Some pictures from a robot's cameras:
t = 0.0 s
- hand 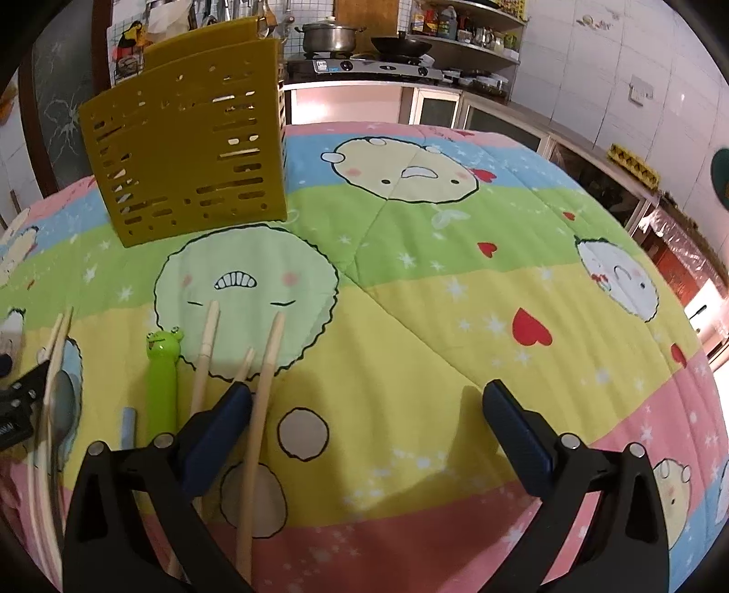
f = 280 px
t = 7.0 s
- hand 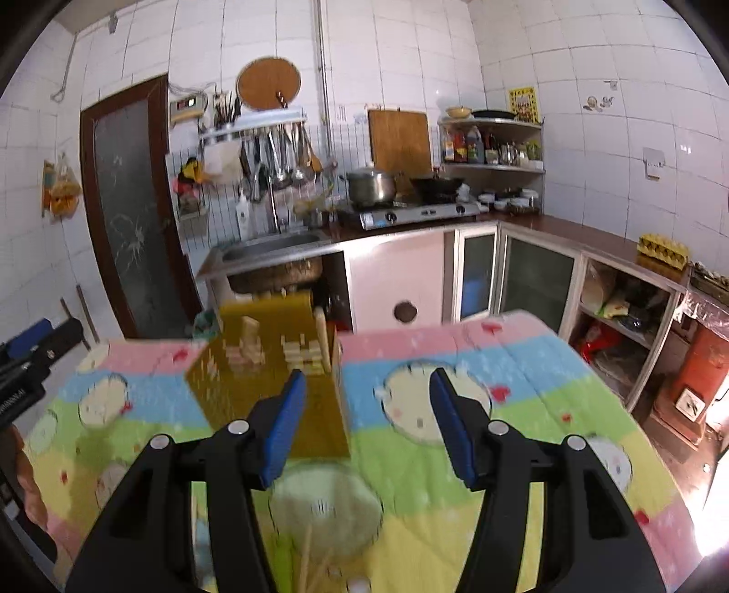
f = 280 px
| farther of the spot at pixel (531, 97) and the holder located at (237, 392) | spot at pixel (531, 97) |
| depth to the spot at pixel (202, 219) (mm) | 1357 |
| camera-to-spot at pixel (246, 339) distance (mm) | 297 |
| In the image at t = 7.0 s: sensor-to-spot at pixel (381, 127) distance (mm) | 1532 |
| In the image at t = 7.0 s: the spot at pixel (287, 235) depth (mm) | 1382 |
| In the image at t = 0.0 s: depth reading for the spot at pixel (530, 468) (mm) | 64 |
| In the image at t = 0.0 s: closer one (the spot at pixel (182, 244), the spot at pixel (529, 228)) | spot at pixel (182, 244) |
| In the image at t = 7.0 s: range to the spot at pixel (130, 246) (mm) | 1231 |
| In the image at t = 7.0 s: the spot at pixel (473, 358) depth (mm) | 397 |
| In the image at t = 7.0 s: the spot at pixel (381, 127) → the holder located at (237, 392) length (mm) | 1763 |
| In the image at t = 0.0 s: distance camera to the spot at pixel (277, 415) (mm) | 107 |
